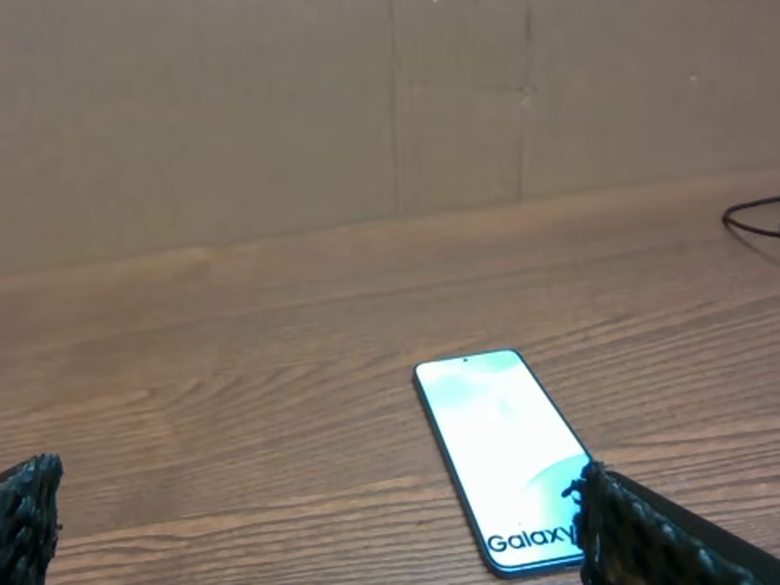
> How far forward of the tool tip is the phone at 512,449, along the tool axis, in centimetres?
17 centimetres from the fingertips.
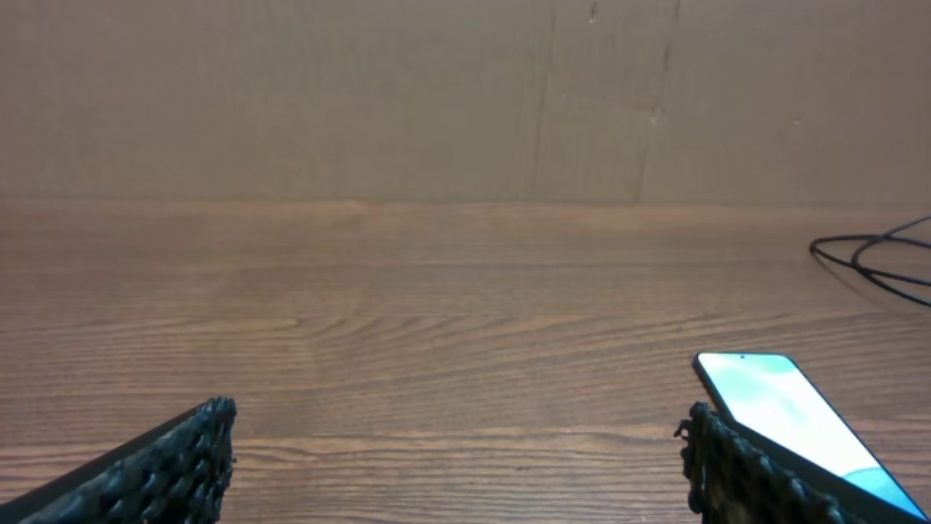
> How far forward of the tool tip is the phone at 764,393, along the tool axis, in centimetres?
18 centimetres from the fingertips.
